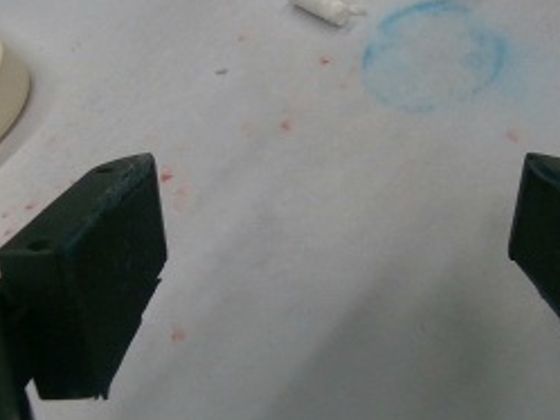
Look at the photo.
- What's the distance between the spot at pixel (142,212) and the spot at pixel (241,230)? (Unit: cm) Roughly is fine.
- Straight line: 5 centimeters.
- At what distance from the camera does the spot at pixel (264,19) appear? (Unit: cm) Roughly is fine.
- The spot at pixel (264,19) sits about 20 centimeters away.
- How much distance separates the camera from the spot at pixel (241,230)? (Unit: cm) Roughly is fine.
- 15 centimeters.
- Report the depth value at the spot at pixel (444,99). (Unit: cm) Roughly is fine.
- Somewhere near 15 centimeters.
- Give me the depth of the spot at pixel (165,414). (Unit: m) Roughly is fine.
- Its depth is about 0.13 meters.
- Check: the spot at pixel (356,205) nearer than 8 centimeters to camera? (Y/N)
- N.
